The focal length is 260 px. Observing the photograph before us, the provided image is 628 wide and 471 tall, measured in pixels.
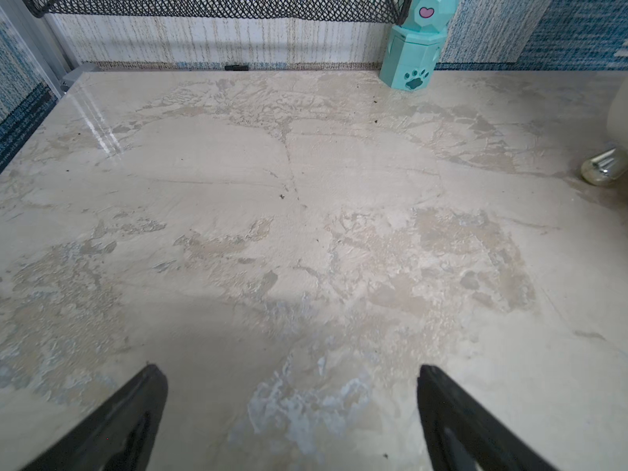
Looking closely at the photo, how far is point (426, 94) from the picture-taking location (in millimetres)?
329

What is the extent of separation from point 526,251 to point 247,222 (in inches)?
8.44

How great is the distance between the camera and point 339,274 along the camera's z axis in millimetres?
188

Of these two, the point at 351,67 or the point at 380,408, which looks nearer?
the point at 380,408

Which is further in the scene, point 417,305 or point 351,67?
point 351,67

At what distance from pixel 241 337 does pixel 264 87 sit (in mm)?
278

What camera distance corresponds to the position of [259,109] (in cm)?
29.1

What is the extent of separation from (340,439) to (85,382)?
14.1 cm

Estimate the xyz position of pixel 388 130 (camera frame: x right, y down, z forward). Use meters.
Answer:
(0.078, -0.105, 0.285)

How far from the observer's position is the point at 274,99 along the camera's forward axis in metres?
0.303

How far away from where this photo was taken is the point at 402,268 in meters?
0.195

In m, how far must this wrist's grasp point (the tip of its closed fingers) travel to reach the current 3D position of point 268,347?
0.066

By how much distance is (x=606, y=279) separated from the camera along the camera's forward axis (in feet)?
0.667

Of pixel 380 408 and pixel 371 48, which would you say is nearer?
pixel 380 408

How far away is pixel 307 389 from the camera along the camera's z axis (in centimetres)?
14.8

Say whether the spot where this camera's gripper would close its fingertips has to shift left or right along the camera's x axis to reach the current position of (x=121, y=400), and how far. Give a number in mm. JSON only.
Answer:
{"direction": "left", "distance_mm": 48}

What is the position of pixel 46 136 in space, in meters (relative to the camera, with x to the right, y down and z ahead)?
(-0.267, -0.093, 0.242)

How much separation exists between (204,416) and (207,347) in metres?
0.032

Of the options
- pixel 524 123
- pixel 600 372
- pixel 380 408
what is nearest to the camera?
pixel 380 408

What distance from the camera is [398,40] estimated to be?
0.970ft

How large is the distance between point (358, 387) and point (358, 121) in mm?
243

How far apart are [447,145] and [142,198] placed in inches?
11.49

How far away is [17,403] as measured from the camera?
0.427 ft

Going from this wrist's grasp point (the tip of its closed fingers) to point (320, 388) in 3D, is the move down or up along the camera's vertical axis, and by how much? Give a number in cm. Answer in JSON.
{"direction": "down", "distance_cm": 3.1}

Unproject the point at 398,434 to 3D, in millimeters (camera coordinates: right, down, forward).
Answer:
(43, 96, 141)

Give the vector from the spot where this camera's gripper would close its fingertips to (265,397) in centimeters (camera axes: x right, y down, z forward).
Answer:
(-2.0, 3.4, 4.8)

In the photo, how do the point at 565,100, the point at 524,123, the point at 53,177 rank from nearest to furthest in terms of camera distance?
the point at 53,177
the point at 524,123
the point at 565,100
